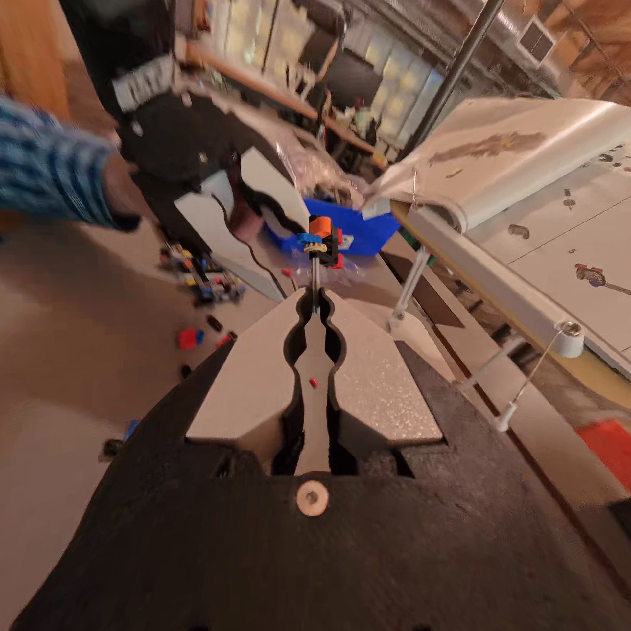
Input: What is the distance between the camera and the thin grey axle at (315,273), in millimetres?
Output: 145 mm
Input: The blue bin at (358,232) vs the sleeve at (51,177): how much deeper into the scene is the first, in millimetres?
Output: 307 mm
Input: Find the distance between the partial build at (204,276) and point (268,342). In millimetres, please.
Output: 274 mm
Input: Find the distance between the partial build at (204,276) and the camera. In millimetres, please.
Output: 332 mm
